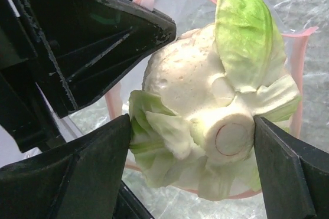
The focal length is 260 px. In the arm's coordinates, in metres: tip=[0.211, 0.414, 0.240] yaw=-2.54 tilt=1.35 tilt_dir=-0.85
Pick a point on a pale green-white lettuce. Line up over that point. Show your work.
Pale green-white lettuce: pixel (201, 92)
Where the gripper would land: (192, 122)
Error right in the image ≈ 0.012 m
Error up in the image ≈ 0.012 m
Image right, in the arm's axes = (cos(yaw), sin(yaw)) = (cos(-2.54), sin(-2.54)) = (-0.824, -0.566)
Image up, in the arm's axes = (-sin(yaw), cos(yaw)) = (0.566, -0.824)
Move = error right × image right + error up × image up = 0.012 × (-0.824, -0.566) + 0.012 × (0.566, -0.824) = (-0.003, -0.017) m
Goal = tip + move = (0.211, 0.414) + (-0.003, -0.017) = (0.208, 0.397) m
Distance to move = √((-0.003)² + (-0.017)²) = 0.017 m
Lined up to begin with (within 0.02 m)? 0.017 < 0.02, so yes
